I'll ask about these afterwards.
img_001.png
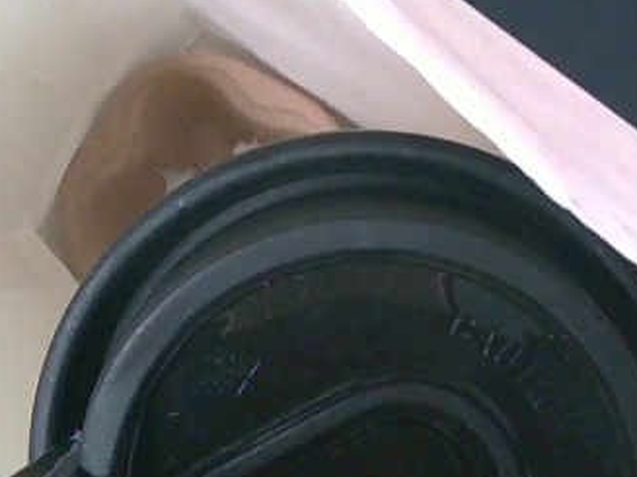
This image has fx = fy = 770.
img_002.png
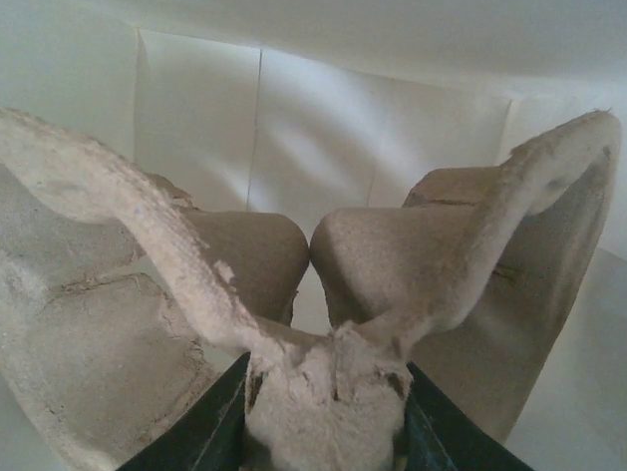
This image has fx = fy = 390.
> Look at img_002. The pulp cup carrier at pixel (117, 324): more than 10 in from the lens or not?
No.
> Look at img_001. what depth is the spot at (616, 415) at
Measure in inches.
3.4 in.
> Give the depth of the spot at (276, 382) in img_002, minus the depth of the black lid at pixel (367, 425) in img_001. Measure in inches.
-0.8 in.
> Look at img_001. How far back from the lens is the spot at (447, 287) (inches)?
3.4 in.
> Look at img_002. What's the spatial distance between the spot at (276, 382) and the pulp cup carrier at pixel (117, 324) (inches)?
3.2 in.
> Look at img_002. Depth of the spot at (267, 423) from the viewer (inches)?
2.7 in.
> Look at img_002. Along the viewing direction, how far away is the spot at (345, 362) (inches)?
2.6 in.
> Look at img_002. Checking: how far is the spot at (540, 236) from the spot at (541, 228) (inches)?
0.1 in.
